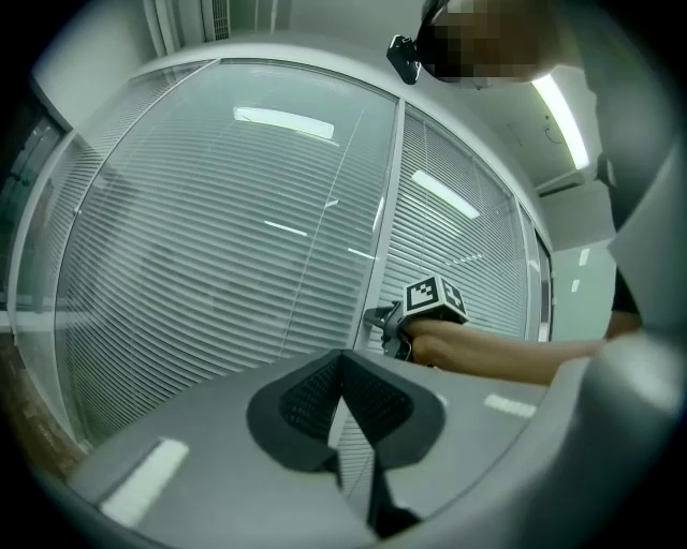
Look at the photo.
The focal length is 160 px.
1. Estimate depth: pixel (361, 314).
Roughly 0.392 m.
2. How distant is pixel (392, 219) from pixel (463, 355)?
Roughly 0.386 m.
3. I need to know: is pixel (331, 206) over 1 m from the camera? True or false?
False.
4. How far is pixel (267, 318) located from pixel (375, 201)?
Roughly 0.440 m.
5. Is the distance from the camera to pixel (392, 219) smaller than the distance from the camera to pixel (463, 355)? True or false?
False.
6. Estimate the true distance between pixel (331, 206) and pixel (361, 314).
Roughly 0.299 m.
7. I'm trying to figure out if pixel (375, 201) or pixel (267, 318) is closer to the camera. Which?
Pixel (267, 318).
